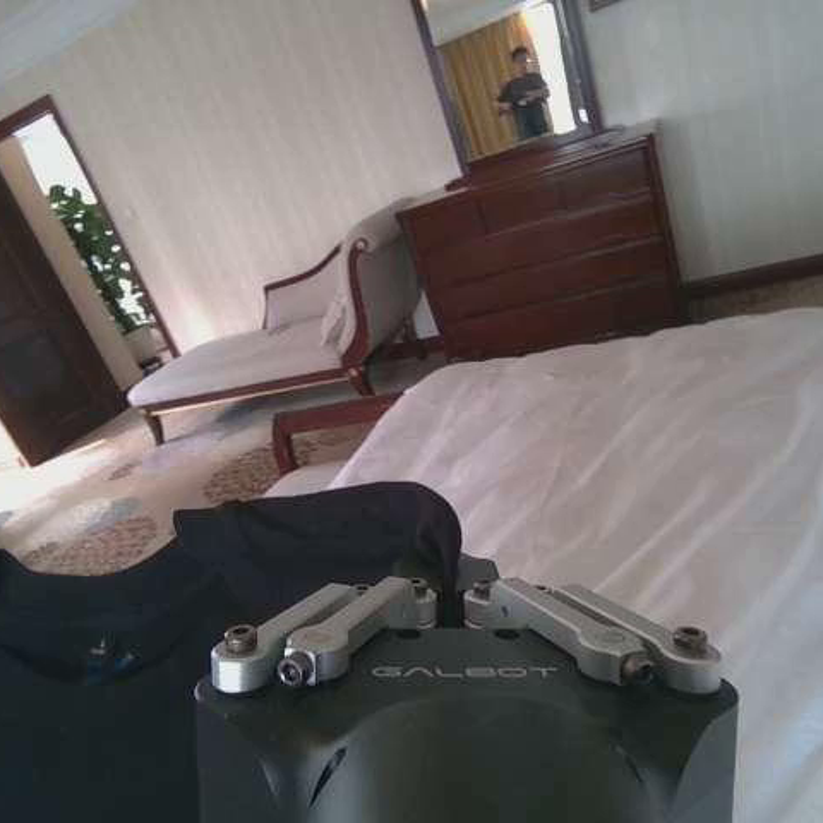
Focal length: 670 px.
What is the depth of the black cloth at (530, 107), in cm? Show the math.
True size ≈ 27.5 cm
Edges: (514, 78), (544, 132)
Size in the image = √((544 - 514)² + (132 - 78)²) = 62 px
Depth = focal length × true size / size in the image = 670 × 27.5 / 62 = 297.2 cm
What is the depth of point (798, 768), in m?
0.581
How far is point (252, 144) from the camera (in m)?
3.664
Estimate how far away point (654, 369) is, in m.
1.345
